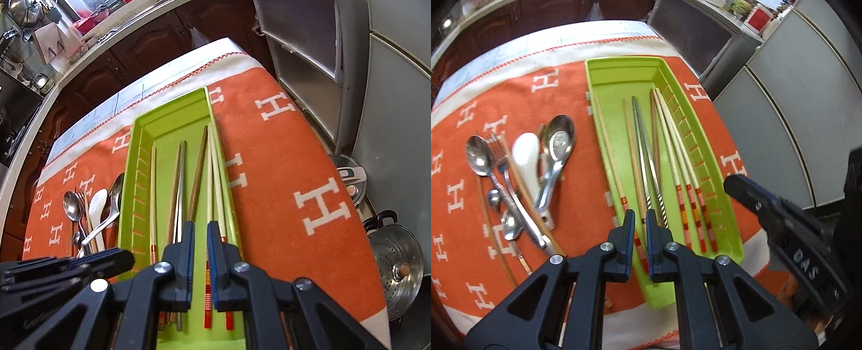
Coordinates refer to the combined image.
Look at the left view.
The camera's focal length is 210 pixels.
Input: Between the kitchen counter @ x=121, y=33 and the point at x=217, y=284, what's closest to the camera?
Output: point at x=217, y=284
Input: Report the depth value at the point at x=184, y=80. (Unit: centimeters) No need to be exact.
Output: 38
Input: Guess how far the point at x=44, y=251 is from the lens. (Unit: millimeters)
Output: 291
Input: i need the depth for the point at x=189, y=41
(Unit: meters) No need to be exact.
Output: 0.86
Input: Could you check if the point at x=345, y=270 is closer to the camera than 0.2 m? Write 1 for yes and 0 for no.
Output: 1
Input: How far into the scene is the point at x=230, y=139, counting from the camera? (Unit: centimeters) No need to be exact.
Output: 26
